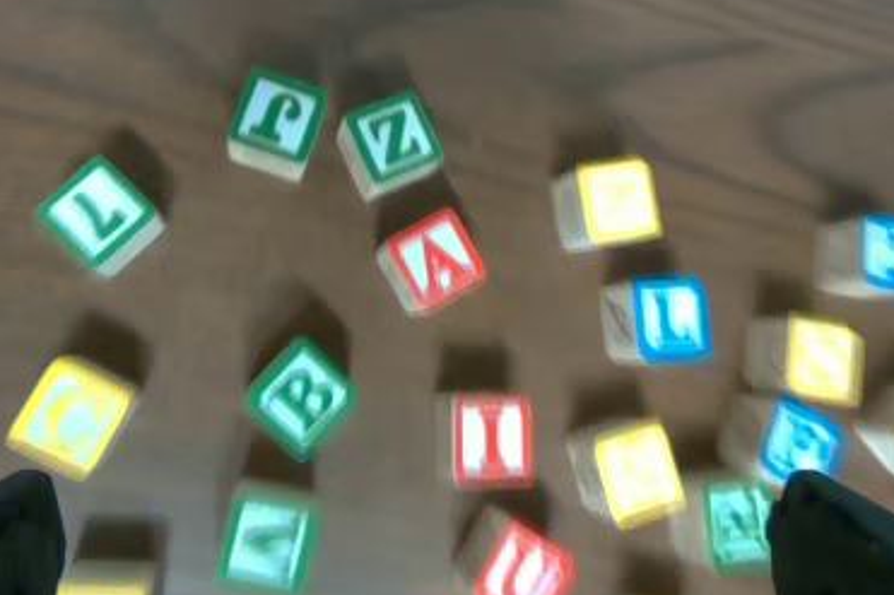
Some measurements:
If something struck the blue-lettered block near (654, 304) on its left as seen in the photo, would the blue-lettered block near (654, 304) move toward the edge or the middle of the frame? the edge
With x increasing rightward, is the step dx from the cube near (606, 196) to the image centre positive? no
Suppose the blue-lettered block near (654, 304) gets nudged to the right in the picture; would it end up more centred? no
